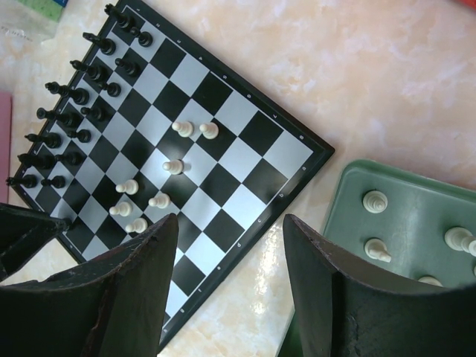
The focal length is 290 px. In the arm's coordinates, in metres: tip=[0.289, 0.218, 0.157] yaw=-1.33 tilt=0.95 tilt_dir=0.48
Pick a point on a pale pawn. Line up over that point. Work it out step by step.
Pale pawn: at (139, 224)
Spot straight below the gripper: (274, 208)
Offset right in the picture: about -0.143 m
Offset up in the picture: about -0.020 m
Picture right, in the arm's axes = (cos(yaw), sin(yaw)) = (cos(-1.33), sin(-1.33)) = (0.238, -0.971)
Picture up, in the arm's axes = (-sin(yaw), cos(yaw)) = (0.971, 0.238)
Move = offset right * picture right + offset up * picture up = -0.143 * (0.238, -0.971) + (-0.020) * (0.971, 0.238) = (-0.053, 0.134) m
Goal = tip + move = (0.289, 0.218) + (-0.053, 0.134) = (0.236, 0.352) m
Distance to move = sqrt((-0.053)^2 + 0.134^2) = 0.144 m
Lined up to begin with (within 0.02 m)? 0.144 >= 0.02, so no
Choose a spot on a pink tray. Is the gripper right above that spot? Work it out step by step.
Pink tray: at (5, 97)
Spot straight below the gripper: (274, 208)
Offset right in the picture: about -0.356 m
Offset up in the picture: about 0.136 m
Picture right, in the arm's axes = (cos(yaw), sin(yaw)) = (cos(-1.33), sin(-1.33)) = (0.238, -0.971)
Picture up, in the arm's axes = (-sin(yaw), cos(yaw)) = (0.971, 0.238)
Move = offset right * picture right + offset up * picture up = -0.356 * (0.238, -0.971) + 0.136 * (0.971, 0.238) = (0.047, 0.378) m
Goal = tip + move = (0.289, 0.218) + (0.047, 0.378) = (0.336, 0.596) m
Distance to move = sqrt(0.047^2 + 0.378^2) = 0.381 m
Lined up (within 0.02 m)? 0.381 >= 0.02, so no
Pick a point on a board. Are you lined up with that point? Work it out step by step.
Board: at (242, 178)
Spot straight below the gripper: (274, 208)
Offset right in the picture: about -0.031 m
Offset up in the picture: about 0.028 m
Picture right, in the arm's axes = (cos(yaw), sin(yaw)) = (cos(-1.33), sin(-1.33)) = (0.238, -0.971)
Picture up, in the arm's axes = (-sin(yaw), cos(yaw)) = (0.971, 0.238)
Move = offset right * picture right + offset up * picture up = -0.031 * (0.238, -0.971) + 0.028 * (0.971, 0.238) = (0.020, 0.037) m
Goal = tip + move = (0.289, 0.218) + (0.020, 0.037) = (0.309, 0.255) m
Distance to move = sqrt(0.020^2 + 0.037^2) = 0.042 m
Lined up (within 0.02 m)? 0.042 >= 0.02, so no
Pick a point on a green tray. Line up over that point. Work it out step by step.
Green tray: at (425, 207)
Spot straight below the gripper: (274, 208)
Offset right in the picture: about 0.126 m
Offset up in the picture: about 0.003 m
Picture right, in the arm's axes = (cos(yaw), sin(yaw)) = (cos(-1.33), sin(-1.33)) = (0.238, -0.971)
Picture up, in the arm's axes = (-sin(yaw), cos(yaw)) = (0.971, 0.238)
Move = offset right * picture right + offset up * picture up = 0.126 * (0.238, -0.971) + 0.003 * (0.971, 0.238) = (0.033, -0.122) m
Goal = tip + move = (0.289, 0.218) + (0.033, -0.122) = (0.322, 0.096) m
Distance to move = sqrt(0.033^2 + (-0.122)^2) = 0.126 m
Lined up to begin with (within 0.02 m)? 0.126 >= 0.02, so no
